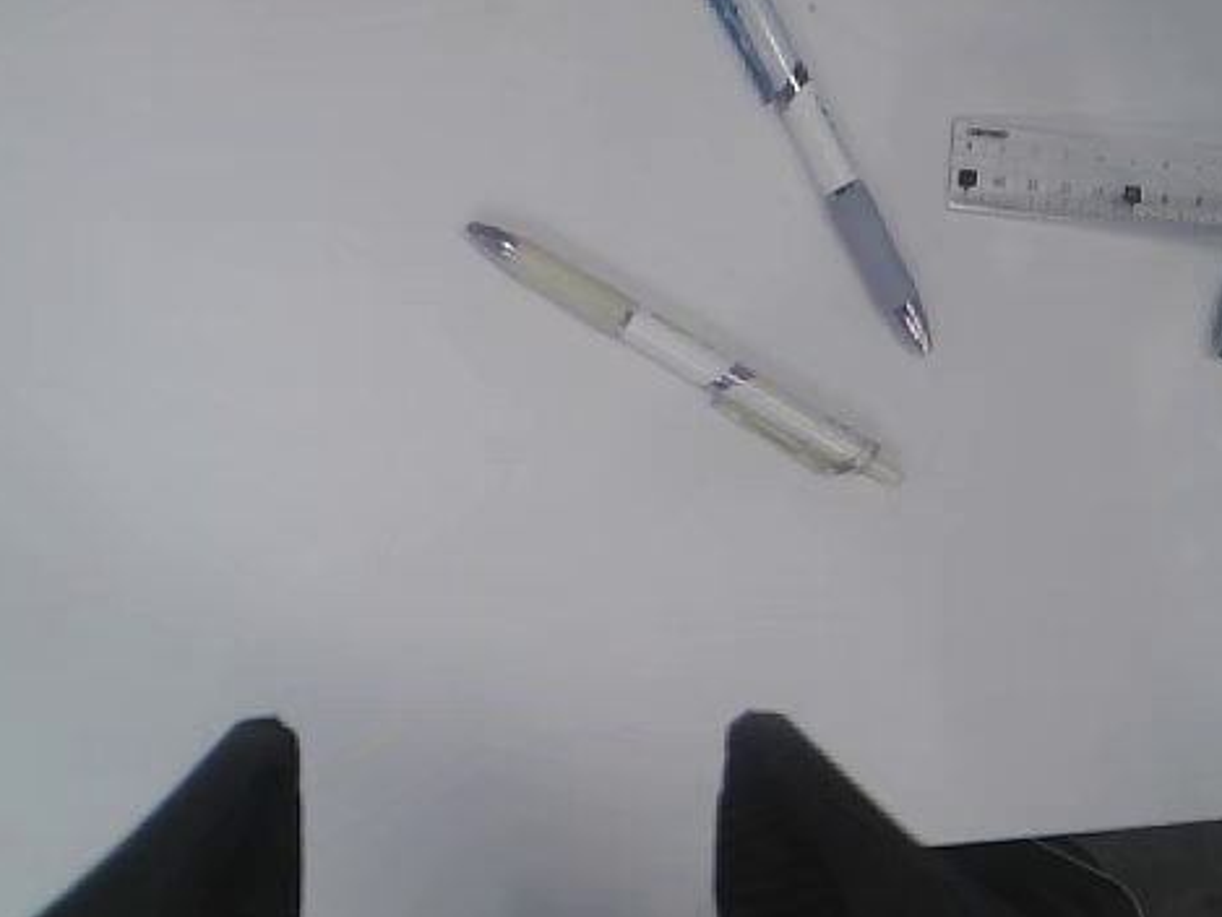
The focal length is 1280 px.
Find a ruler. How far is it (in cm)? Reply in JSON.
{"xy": [1014, 168], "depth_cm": 39.8}
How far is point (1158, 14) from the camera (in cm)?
40.6
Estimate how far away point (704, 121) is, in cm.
39.1
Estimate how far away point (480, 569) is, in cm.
37.3
